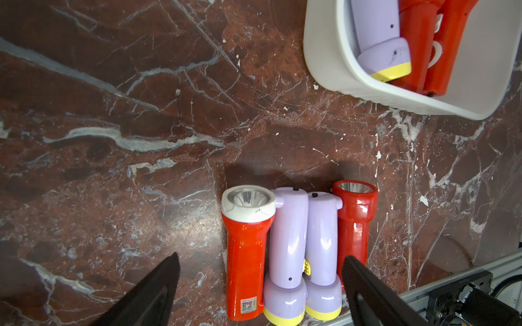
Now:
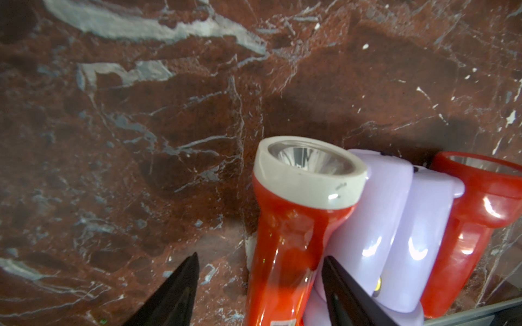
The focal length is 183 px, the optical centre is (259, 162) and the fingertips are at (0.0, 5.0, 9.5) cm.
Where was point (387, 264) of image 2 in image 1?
[307, 254]
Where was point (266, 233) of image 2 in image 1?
[231, 242]
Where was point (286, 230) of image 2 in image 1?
[240, 238]
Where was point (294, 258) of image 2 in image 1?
[247, 255]
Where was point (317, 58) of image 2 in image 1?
[251, 143]
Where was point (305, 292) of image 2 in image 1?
[259, 278]
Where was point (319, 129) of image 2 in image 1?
[259, 179]
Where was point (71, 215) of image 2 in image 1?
[116, 247]
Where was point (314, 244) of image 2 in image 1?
[256, 244]
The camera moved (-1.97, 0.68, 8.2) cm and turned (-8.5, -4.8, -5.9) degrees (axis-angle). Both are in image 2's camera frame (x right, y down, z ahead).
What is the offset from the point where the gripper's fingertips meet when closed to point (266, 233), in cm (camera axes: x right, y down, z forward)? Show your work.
In image 1: (231, 242)
Lens distortion: small
With the camera's turn undone = (231, 242) rotated by (8.5, 4.8, 5.9) degrees = (241, 209)
Parallax in x = 241 - 266 = -25 px
Pixels from centre = 241 - 259 = -18 px
Depth = (focal length * move right - pixels from centre * move ahead) / parallax = (183 * (-1.97) - (-18) * 8.2) / (-25) = (-360.51 - (-147.6)) / (-25) = -212.91 / (-25) = 8.5 cm
Right of the camera ≈ 0.3 cm
Down from the camera ≈ 3.1 cm
From the fingertips = (right, down, depth) - fingertips = (0.3, 3.1, 8.5) - (0.0, 5.0, 9.5) = (0.3, -1.9, -1.0) cm
Between the fingers? no
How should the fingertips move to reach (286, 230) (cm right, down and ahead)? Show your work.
In image 1: (240, 238)
Lens distortion: small
With the camera's turn undone = (240, 238) rotated by (8.5, 4.8, 5.9) degrees = (250, 206)
Parallax in x = 250 - 286 = -36 px
Pixels from centre = 250 - 259 = -9 px
Depth = (focal length * move right - pixels from centre * move ahead) / parallax = (183 * (-1.97) - (-9) * 8.2) / (-36) = (-360.51 - (-73.8)) / (-36) = -286.71 / (-36) = 8.0 cm
Right of the camera ≈ 1.2 cm
Down from the camera ≈ 2.8 cm
From the fingertips = (right, down, depth) - fingertips = (1.2, 2.8, 8.0) - (0.0, 5.0, 9.5) = (1.2, -2.2, -1.5) cm
Between the fingers? no
